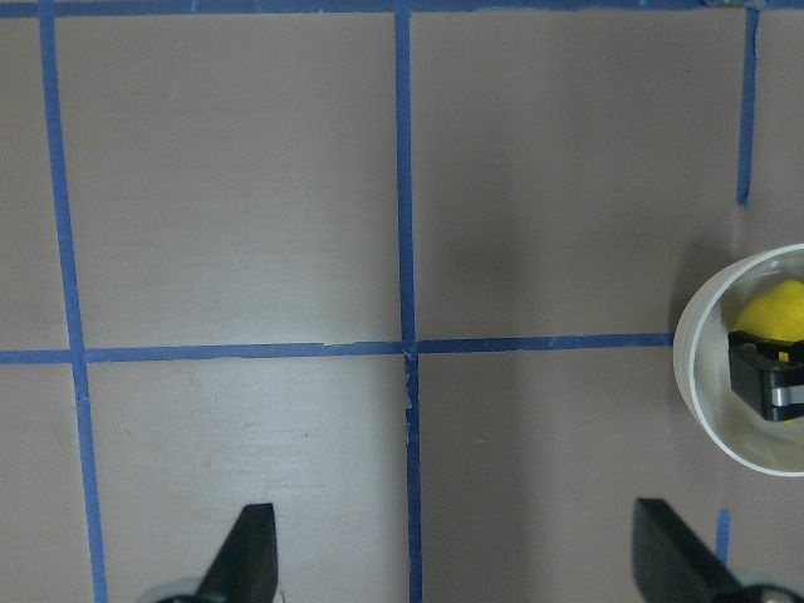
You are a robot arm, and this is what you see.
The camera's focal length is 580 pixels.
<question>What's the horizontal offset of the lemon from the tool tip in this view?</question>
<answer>right 22.4 centimetres</answer>
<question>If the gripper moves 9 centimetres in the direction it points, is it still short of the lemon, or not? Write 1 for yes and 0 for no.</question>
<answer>1</answer>
